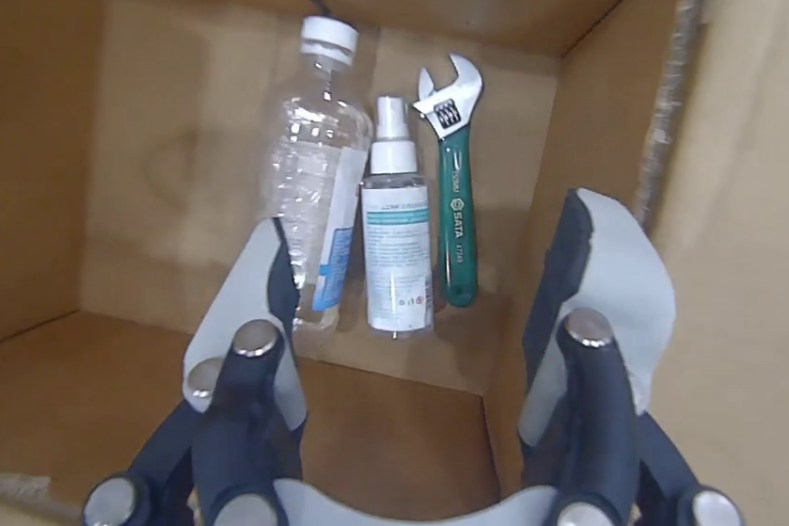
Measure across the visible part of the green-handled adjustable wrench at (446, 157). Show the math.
Real span ~ 12.8 cm
Edges: (444, 290), (448, 84)
Apparent span = sqrt((448 - 444)**2 + (290 - 84)**2) = 206 px
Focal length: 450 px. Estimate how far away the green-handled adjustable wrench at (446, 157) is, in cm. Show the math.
Distance from the camera = focal length * real span / apparent span = 450 * 12.8 / 206 = 28.0 cm
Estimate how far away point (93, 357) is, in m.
0.26
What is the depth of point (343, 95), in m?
0.26
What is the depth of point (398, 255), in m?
0.26
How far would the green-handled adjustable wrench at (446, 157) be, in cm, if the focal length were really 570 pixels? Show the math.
Distance from the camera = focal length * real span / apparent span = 570 * 12.8 / 206 = 35.4 cm
